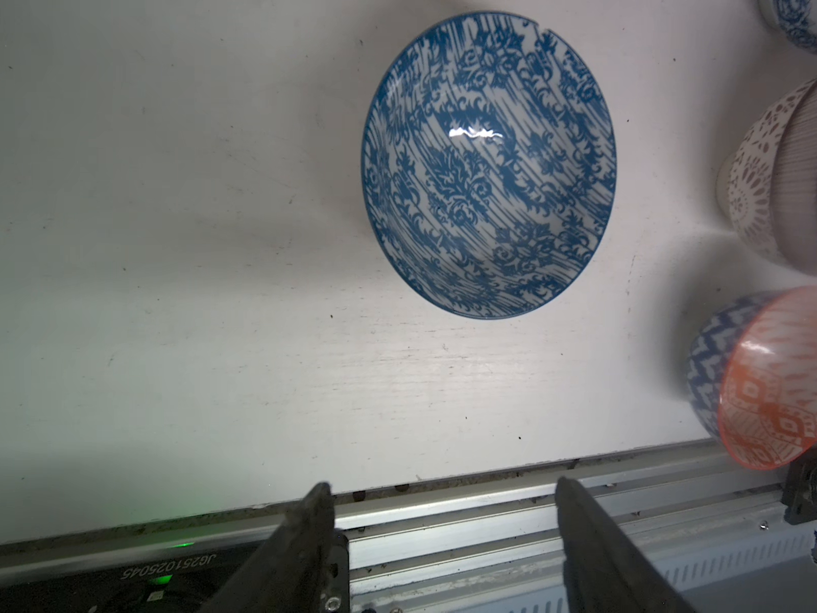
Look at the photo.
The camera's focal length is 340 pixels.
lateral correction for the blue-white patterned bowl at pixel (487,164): Right
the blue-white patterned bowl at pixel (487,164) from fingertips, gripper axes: Right 2.1 cm, up 6.5 cm, forward 14.3 cm
